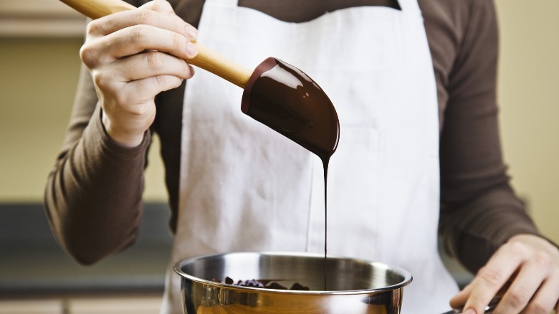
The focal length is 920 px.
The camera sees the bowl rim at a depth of 0.729 meters.
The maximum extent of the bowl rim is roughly 0.205 meters.
